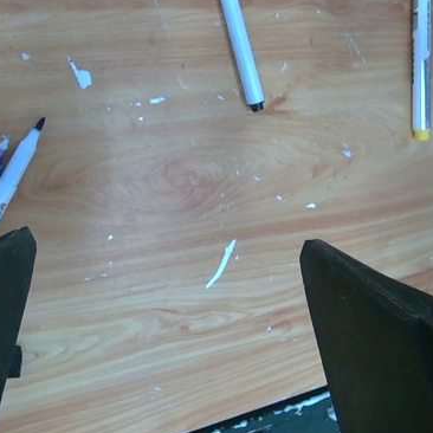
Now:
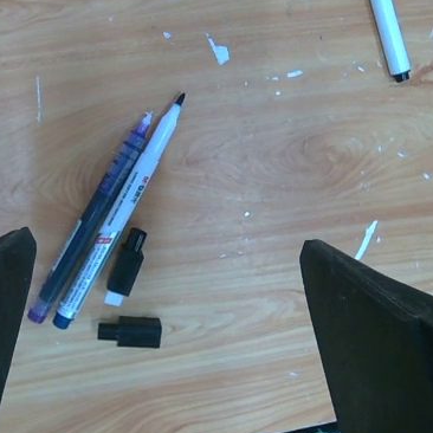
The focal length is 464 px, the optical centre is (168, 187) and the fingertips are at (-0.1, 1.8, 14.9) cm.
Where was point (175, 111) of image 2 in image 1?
[34, 136]
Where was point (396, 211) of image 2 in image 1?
[253, 230]
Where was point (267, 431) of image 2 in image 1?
out of view
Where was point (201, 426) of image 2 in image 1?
out of view
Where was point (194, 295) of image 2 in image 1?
[57, 320]
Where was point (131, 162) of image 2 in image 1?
out of view
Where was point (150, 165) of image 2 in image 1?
[8, 192]
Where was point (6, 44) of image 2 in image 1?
out of view
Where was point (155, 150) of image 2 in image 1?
[13, 176]
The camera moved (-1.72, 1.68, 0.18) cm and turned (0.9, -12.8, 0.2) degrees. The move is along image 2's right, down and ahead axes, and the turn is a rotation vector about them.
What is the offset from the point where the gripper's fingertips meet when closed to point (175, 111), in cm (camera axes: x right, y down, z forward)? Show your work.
Same point in image 1: (34, 136)
Lens distortion: small
Corrected for the turn = (34, 136) rotated by (-0.9, 12.8, -0.2) degrees = (141, 145)
Shift in x = 141 - 175 = -34 px
Pixels from centre = 141 - 168 = -27 px
Depth = (focal length * move right - pixels from centre * move ahead) / shift = (464 * (-1.72) - (-27) * 0.18) / (-34) = (-798.08 - (-4.86)) / (-34) = -793.22 / (-34) = 23.3 cm
Right of the camera = (x - centre x) * depth / focal length = (175 - 168) * 23.3 / 464 = 0.4 cm
Down from the camera = (y - centre y) * depth / focal length = (111 - 187) * 23.3 / 464 = -3.8 cm
From the fingertips = (right, down, depth) - fingertips = (0.4, -3.8, 23.3) - (-0.1, 1.8, 14.9) = (0.5, -5.6, 8.4) cm
Between the fingers? no
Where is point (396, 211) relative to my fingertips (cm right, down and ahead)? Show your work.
Same point in image 1: (253, 230)
Lens distortion: small, but the shift is too small to rely on once the turn is undone
Depth by eye ≈ 26.5 cm
Right of the camera ≈ 13.2 cm
Down from the camera ≈ 1.4 cm
From the fingertips = (right, down, depth) - fingertips = (13.2, 1.4, 26.5) - (-0.1, 1.8, 14.9) = (13.3, -0.4, 11.6) cm
Between the fingers? no
